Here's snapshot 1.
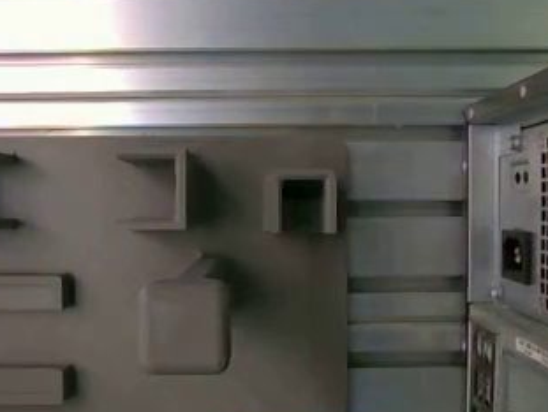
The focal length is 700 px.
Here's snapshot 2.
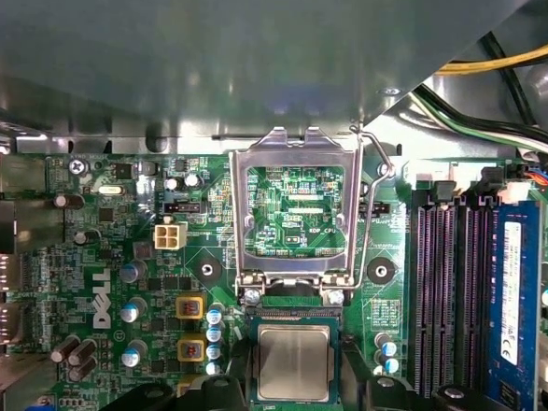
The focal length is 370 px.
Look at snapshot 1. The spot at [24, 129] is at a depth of 367 millimetres.
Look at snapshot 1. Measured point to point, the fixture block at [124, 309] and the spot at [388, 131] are 167 millimetres apart.
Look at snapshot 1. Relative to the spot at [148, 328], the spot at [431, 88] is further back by 148 millimetres.
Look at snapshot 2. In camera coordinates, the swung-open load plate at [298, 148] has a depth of 133 millimetres.
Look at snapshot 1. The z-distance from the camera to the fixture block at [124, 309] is 360 millimetres.
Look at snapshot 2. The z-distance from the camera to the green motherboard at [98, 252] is 159 millimetres.
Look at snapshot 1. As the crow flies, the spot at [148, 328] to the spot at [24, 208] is 170 millimetres.
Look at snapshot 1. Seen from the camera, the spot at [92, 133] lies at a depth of 368 millimetres.
